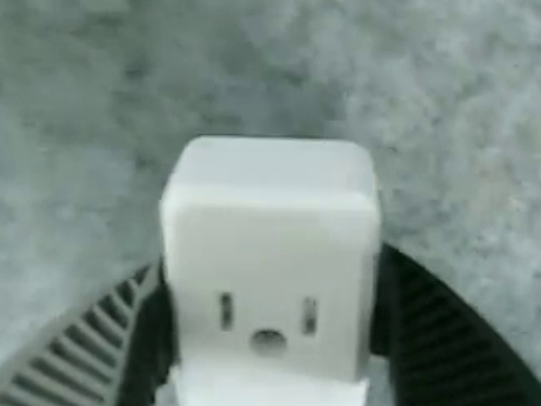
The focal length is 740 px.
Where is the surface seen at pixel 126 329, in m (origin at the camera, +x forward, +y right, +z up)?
(0.104, -0.020, -0.017)

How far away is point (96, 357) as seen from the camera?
9.9cm

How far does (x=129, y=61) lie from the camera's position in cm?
13.8

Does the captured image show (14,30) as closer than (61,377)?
No

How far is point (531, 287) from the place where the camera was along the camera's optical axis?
0.501 feet

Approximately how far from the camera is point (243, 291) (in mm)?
111

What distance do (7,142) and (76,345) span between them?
60 millimetres

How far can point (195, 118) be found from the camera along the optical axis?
0.142 metres

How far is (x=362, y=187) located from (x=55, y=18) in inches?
2.70

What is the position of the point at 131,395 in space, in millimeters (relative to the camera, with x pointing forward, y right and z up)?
(97, -18, -24)

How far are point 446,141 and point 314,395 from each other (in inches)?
2.14

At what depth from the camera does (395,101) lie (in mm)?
139

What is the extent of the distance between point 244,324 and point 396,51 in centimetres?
5.7

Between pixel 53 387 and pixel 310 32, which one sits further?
pixel 310 32

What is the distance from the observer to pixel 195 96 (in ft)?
0.459

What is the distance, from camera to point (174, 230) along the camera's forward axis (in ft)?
0.355

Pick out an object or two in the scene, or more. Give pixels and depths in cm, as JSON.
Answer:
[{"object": "white socket", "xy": [271, 248], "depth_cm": 10.6}]

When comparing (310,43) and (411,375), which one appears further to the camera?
(310,43)
